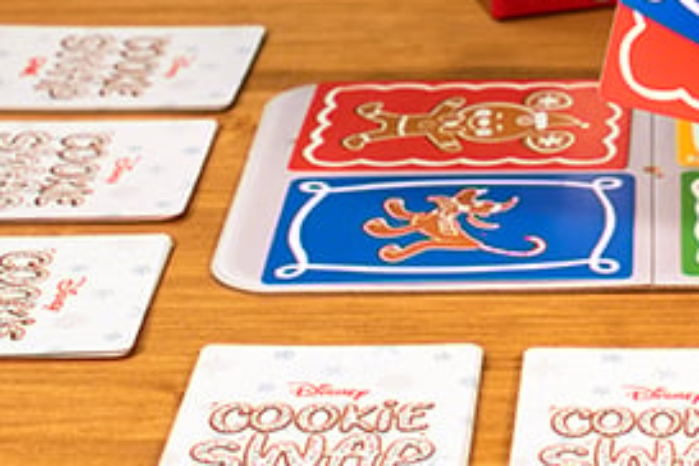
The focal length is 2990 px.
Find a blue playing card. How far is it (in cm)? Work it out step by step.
Location: (454, 231)
Endpoints: (275, 236), (633, 226)
Apparent span = sqrt((633 - 275)^2 + (236 - 226)^2) = 358 px
True span: about 7.8 cm
Depth = focal length * true span / apparent span = 2990 * 7.8 / 358 = 65.1 cm
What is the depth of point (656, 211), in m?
0.653
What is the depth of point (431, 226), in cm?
64.9
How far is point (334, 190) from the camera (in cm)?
66.5
